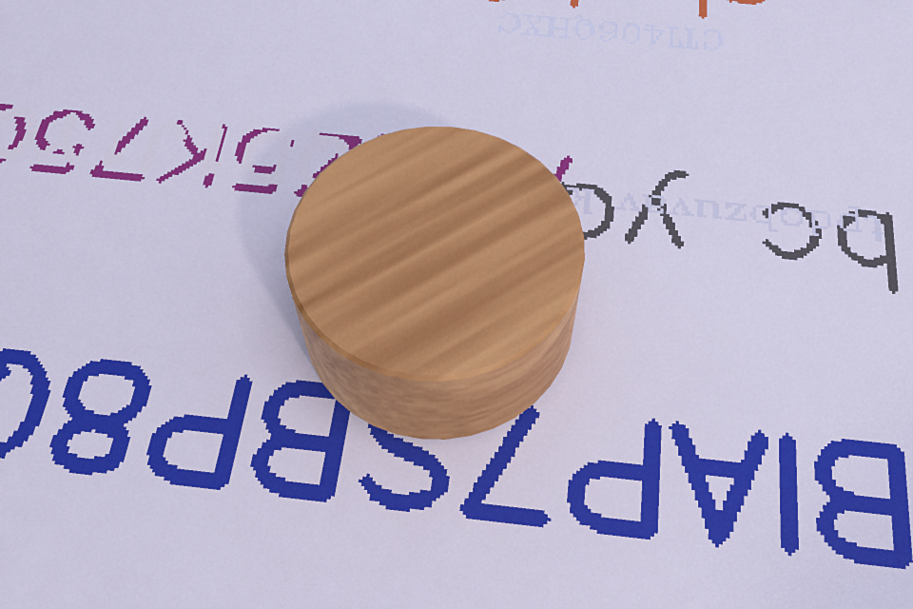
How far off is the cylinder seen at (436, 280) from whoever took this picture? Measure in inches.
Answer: 7.9
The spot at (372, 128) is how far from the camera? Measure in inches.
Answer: 9.9
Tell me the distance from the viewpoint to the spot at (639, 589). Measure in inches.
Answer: 7.9
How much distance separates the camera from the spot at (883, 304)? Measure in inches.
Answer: 9.0
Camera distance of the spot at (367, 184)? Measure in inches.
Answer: 8.3
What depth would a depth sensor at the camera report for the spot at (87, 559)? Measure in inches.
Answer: 8.0
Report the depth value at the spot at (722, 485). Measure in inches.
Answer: 8.2
